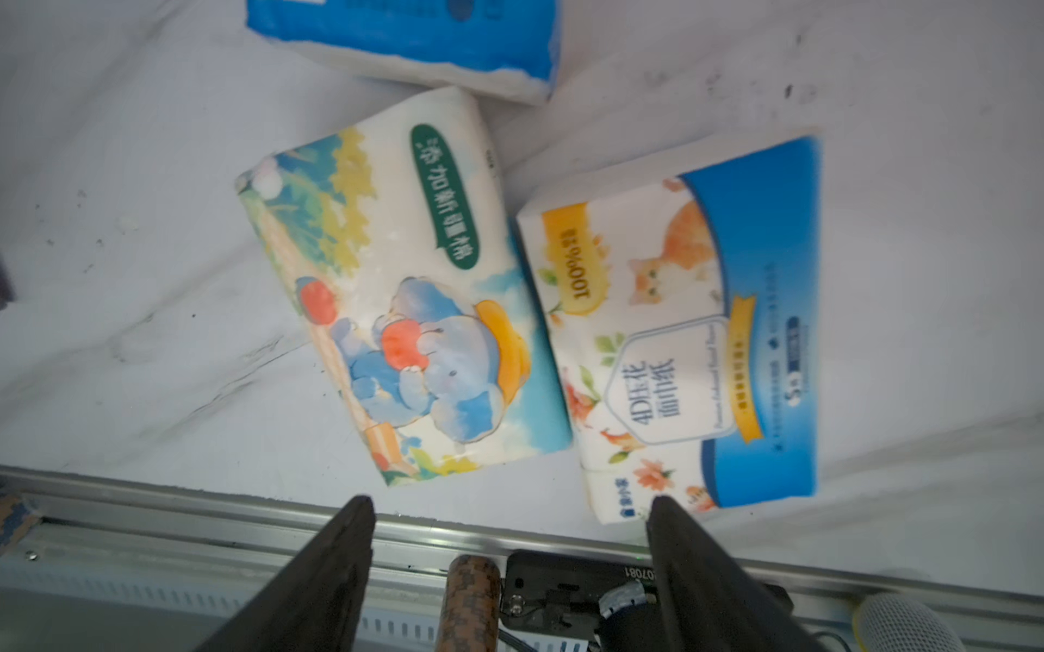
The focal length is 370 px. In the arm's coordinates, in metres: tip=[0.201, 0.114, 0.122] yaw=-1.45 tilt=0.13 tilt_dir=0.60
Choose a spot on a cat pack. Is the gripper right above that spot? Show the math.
Cat pack: at (672, 245)
Going straight down, the gripper lands at: (521, 393)
Gap right in the image ≈ 0.048 m
Gap up in the image ≈ 0.060 m
Image right, in the arm's axes = (cos(yaw), sin(yaw)) = (cos(-1.45), sin(-1.45)) = (0.121, -0.993)
Image up, in the arm's axes = (-sin(yaw), cos(yaw)) = (0.993, 0.121)
Move = gap right · image right + gap up · image up = 0.048 · (0.121, -0.993) + 0.060 · (0.993, 0.121) = (0.065, -0.040) m
New position = tip + move = (0.201, 0.114) + (0.065, -0.040) = (0.266, 0.074) m
Distance to move = √(0.065² + (-0.040)²) = 0.076 m
Lined up (within 0.02 m)? 0.076 ≥ 0.02, so no
